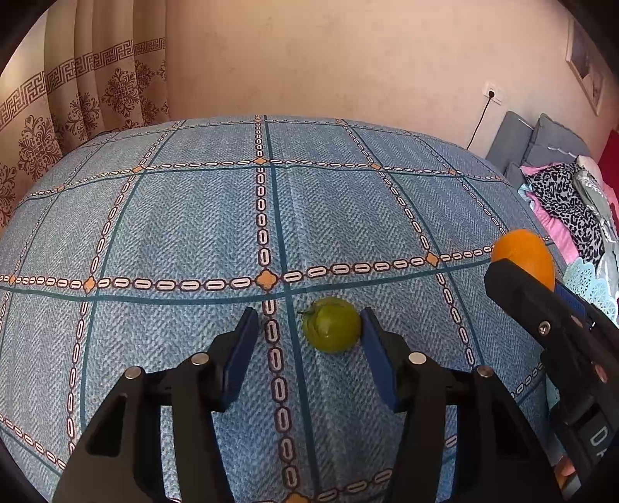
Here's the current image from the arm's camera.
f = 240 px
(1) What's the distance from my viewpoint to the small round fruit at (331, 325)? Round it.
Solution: 11 centimeters
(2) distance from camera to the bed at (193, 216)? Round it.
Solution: 16 centimeters
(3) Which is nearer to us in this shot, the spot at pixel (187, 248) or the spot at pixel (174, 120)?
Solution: The spot at pixel (187, 248)
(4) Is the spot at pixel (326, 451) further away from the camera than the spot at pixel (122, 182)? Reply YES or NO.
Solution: NO
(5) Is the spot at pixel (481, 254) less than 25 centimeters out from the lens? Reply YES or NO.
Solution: YES
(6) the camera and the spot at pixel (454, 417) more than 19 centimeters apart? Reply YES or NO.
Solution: NO
